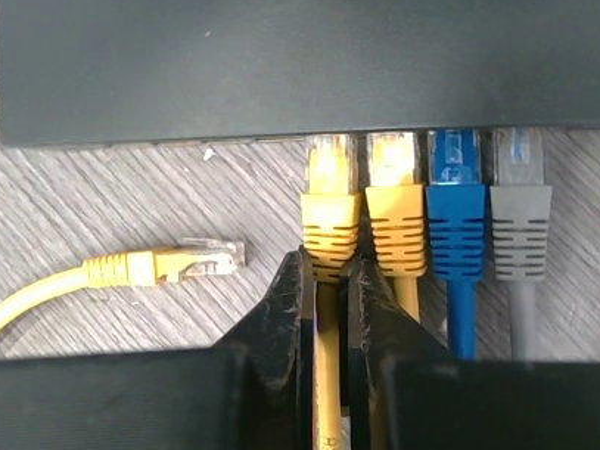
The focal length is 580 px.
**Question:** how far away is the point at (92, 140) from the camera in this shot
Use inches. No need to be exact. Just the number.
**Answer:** 6

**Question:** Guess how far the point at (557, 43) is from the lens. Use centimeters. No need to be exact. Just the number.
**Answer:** 11

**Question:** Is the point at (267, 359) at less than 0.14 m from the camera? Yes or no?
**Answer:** Yes.

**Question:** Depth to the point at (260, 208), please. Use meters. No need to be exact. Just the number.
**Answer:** 0.16

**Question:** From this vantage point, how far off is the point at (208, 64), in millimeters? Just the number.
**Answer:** 127

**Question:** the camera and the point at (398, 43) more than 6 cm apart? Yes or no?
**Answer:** Yes.

